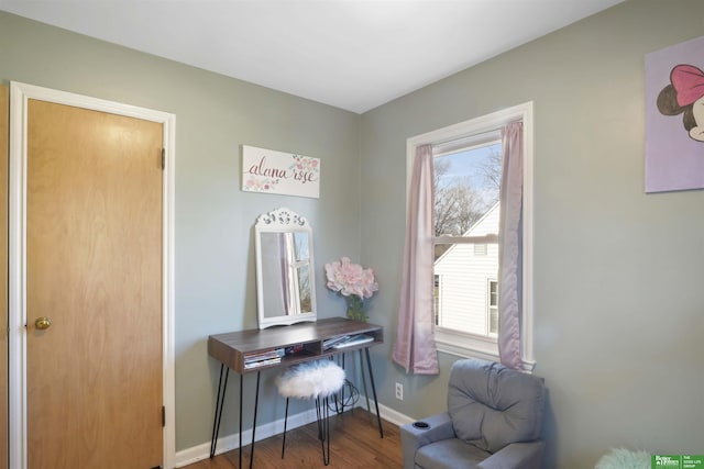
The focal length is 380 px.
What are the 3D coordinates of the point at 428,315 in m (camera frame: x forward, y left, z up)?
(2.75, -0.55, -0.58)

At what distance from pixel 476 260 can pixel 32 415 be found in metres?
2.68

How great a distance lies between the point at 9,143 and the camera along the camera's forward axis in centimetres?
191

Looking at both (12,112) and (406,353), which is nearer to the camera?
(12,112)

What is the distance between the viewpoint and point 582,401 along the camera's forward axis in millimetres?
1961

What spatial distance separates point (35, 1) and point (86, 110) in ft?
1.71

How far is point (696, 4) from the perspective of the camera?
5.36 feet

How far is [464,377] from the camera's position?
221 centimetres

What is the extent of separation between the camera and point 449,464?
181 centimetres

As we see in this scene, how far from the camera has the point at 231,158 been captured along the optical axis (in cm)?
266

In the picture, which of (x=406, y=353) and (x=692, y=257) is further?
(x=406, y=353)

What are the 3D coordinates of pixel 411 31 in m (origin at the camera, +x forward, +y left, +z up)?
(2.10, -0.33, 1.11)

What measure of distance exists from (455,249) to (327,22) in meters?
1.66

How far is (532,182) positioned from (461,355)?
47.2 inches

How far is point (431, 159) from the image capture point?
279 centimetres

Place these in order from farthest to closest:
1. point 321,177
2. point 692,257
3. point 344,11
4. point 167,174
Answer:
1. point 321,177
2. point 167,174
3. point 344,11
4. point 692,257

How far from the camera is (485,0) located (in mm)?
1827

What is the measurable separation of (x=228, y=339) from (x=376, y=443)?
128cm

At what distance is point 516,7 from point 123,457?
3243mm

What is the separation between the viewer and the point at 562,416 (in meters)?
2.03

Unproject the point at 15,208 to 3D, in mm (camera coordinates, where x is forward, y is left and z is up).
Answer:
(1914, 1680, 132)

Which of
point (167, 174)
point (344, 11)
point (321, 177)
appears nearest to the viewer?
point (344, 11)

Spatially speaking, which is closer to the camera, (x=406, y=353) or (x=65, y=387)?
(x=65, y=387)
